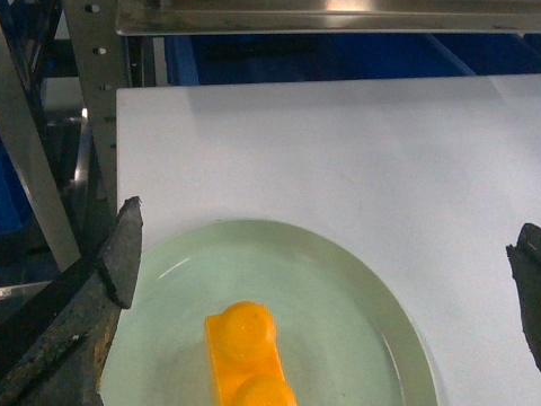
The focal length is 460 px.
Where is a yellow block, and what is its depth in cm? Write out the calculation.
Position in the image: (247, 361)
Opposite edges: (208, 362), (278, 352)
Apparent span = sqrt((278 - 208)**2 + (362 - 352)**2) = 71 px
True span ~ 3.1 cm
Depth = focal length * true span / apparent span = 460 * 3.1 / 71 = 20.1 cm
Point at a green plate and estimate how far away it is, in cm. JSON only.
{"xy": [363, 317], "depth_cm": 26.3}
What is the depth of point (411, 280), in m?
0.30
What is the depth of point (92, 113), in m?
0.51
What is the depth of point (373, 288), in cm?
26.8
